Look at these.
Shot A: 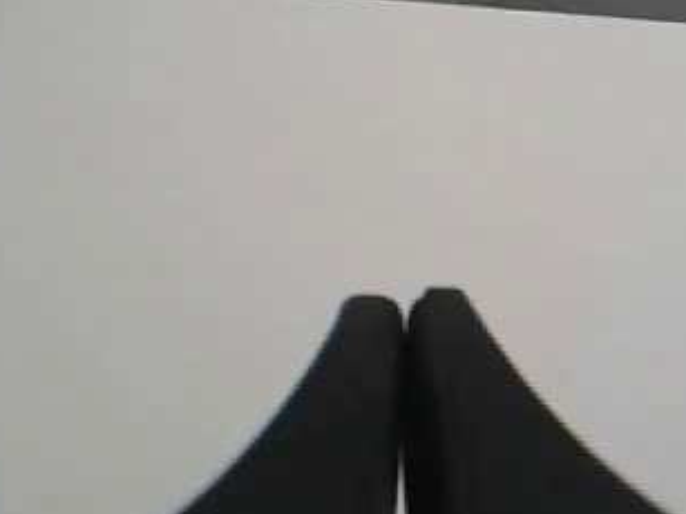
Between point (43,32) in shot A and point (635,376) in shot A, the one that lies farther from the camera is point (43,32) in shot A.
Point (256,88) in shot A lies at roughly sixty-four centimetres from the camera.
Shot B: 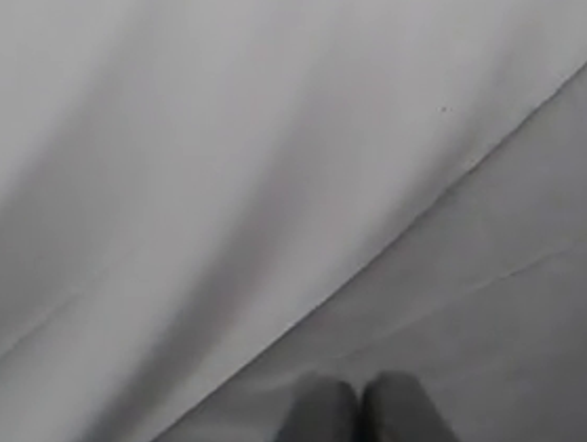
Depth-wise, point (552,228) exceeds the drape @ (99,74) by twenty centimetres.
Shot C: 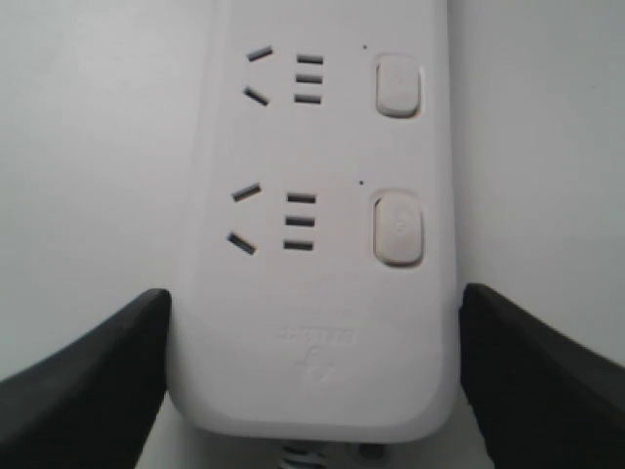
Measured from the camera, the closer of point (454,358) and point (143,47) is point (454,358).
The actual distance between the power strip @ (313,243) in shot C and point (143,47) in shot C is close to ten centimetres.
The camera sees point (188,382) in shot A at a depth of forty-six centimetres.
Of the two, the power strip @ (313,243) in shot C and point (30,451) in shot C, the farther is the power strip @ (313,243) in shot C.
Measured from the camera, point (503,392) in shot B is one hundred twenty-seven centimetres away.
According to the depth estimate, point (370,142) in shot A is sixty centimetres from the camera.
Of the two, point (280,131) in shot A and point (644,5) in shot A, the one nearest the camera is point (280,131) in shot A.
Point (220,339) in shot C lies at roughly eleven centimetres from the camera.
